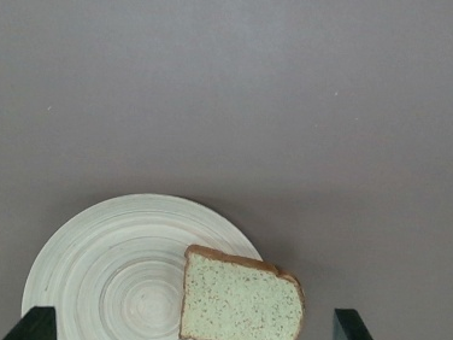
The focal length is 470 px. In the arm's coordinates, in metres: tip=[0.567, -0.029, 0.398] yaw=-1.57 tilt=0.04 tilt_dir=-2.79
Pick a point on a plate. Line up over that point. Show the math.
Plate: at (109, 270)
Going straight down, the gripper lands at: (213, 149)
Gap right in the image ≈ -0.125 m
Gap up in the image ≈ -0.135 m
Image right, in the arm's axes = (cos(yaw), sin(yaw)) = (cos(-1.57), sin(-1.57)) = (0.001, -1.000)
Image up, in the arm's axes = (-sin(yaw), cos(yaw)) = (1.000, 0.001)
Move = gap right * image right + gap up * image up = -0.125 * (0.001, -1.000) + (-0.135) * (1.000, 0.001) = (-0.135, 0.125) m
Goal = tip + move = (0.567, -0.029) + (-0.135, 0.125) = (0.432, 0.096) m
Length of the move = sqrt((-0.135)^2 + 0.125^2) = 0.184 m
Already lined up (within 0.02 m)? 0.184 >= 0.02, so no
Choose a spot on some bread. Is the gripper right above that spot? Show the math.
Bread: at (242, 304)
Going straight down, the gripper lands at: (213, 149)
Gap right in the image ≈ 0.028 m
Gap up in the image ≈ -0.153 m
Image right, in the arm's axes = (cos(yaw), sin(yaw)) = (cos(-1.57), sin(-1.57)) = (0.001, -1.000)
Image up, in the arm's axes = (-sin(yaw), cos(yaw)) = (1.000, 0.001)
Move = gap right * image right + gap up * image up = 0.028 * (0.001, -1.000) + (-0.153) * (1.000, 0.001) = (-0.153, -0.028) m
Goal = tip + move = (0.567, -0.029) + (-0.153, -0.028) = (0.414, -0.057) m
Length of the move = sqrt((-0.153)^2 + (-0.028)^2) = 0.156 m
Lined up (within 0.02 m)? 0.156 >= 0.02, so no
